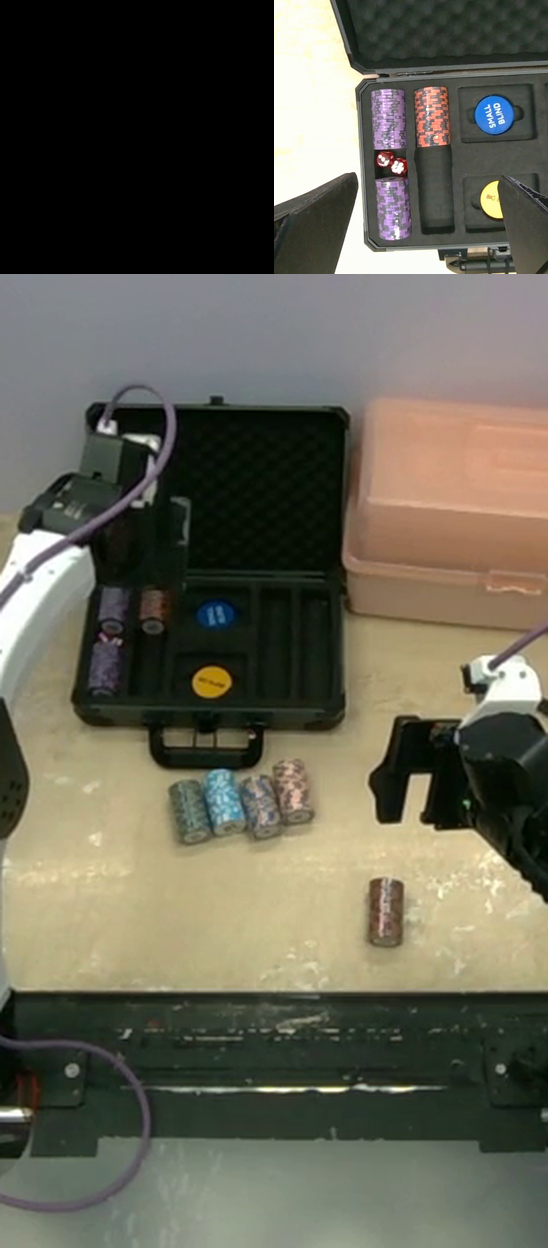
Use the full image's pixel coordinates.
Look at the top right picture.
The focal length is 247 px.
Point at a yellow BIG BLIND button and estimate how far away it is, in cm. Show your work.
Location: (491, 200)
Opposite edges: (488, 183), (492, 218)
Span in the image = √((492 - 488)² + (218 - 183)²) = 35 px
Real span ≈ 4.5 cm
Distance = focal length · real span / span in the image = 247 · 4.5 / 35 = 31.8 cm
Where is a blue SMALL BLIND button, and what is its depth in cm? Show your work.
Location: (492, 116)
Opposite edges: (474, 115), (514, 115)
Span in the image = 514 - 474 = 40 px
Real span ≈ 5.0 cm
Distance = focal length · real span / span in the image = 247 · 5.0 / 40 = 30.9 cm
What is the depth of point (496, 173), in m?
0.291
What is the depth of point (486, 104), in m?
0.308
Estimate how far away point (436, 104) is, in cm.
27.6
